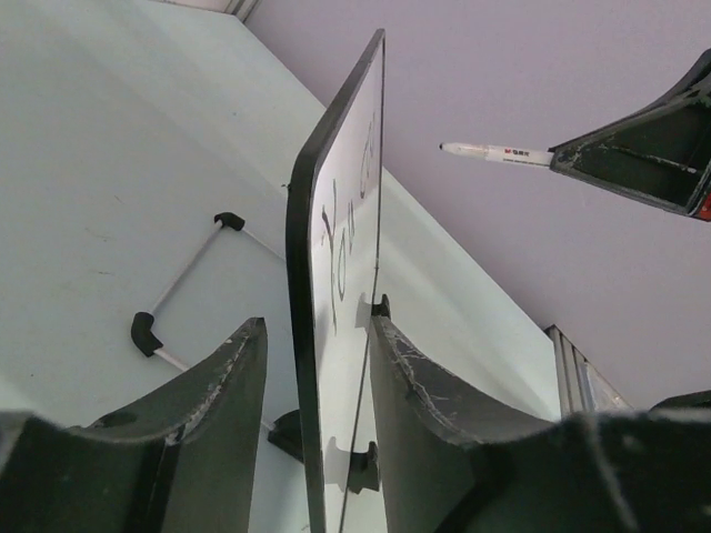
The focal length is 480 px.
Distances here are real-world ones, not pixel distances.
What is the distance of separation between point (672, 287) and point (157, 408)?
0.82 meters

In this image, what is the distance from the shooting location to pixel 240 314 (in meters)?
0.33

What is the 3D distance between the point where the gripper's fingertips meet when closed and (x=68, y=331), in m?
0.16

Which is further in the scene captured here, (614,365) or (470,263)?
(614,365)

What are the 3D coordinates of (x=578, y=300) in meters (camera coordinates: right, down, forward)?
(0.349, 0.053, 0.777)

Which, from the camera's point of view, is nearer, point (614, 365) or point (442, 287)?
point (442, 287)

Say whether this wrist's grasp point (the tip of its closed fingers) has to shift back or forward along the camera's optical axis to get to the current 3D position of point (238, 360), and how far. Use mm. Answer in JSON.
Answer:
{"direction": "back", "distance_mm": 47}

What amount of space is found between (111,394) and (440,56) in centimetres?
64.3

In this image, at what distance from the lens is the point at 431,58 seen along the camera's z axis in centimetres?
70.2

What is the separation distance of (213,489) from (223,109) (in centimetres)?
49.0

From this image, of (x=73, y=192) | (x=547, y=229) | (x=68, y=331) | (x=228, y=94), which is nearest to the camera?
(x=68, y=331)

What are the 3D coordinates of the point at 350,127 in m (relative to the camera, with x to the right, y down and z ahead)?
(-0.002, -0.052, 0.180)

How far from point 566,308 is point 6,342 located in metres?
0.76

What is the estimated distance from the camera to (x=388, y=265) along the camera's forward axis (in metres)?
0.54

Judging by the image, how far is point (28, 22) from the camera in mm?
368

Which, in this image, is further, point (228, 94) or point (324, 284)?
point (228, 94)

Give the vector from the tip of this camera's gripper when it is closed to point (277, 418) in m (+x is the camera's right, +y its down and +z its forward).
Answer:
(-0.037, 0.075, 0.144)

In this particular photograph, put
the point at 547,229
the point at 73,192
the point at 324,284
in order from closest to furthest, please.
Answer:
the point at 324,284
the point at 73,192
the point at 547,229

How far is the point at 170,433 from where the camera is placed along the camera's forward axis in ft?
0.19

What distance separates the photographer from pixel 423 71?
0.71m

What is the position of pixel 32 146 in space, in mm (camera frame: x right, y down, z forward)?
(-208, -78, 292)

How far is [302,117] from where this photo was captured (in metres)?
0.65

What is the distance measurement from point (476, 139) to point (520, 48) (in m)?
0.13

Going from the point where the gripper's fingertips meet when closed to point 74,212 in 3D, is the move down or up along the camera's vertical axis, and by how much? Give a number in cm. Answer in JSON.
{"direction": "up", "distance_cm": 5.3}

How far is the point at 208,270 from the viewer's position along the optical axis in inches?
13.13

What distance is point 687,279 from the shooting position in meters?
0.72

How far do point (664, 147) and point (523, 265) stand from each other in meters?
0.49
